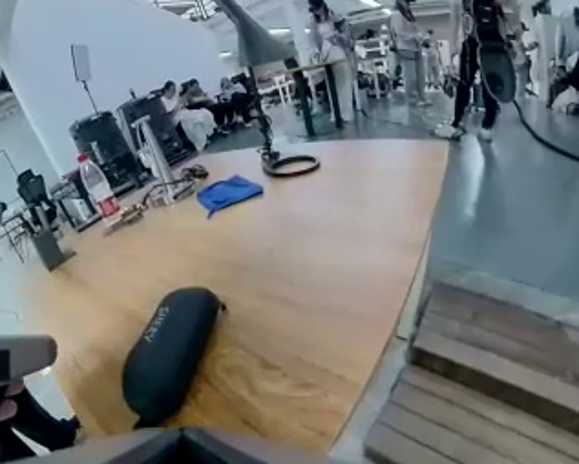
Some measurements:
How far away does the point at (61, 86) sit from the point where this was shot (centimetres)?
250.9 cm
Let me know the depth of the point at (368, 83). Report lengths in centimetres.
494.5 cm
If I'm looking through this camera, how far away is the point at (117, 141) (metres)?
3.028 m
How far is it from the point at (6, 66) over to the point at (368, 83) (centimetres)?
526.1 cm
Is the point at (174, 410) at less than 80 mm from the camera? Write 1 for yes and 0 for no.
0
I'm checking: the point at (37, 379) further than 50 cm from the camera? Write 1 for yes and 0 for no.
1
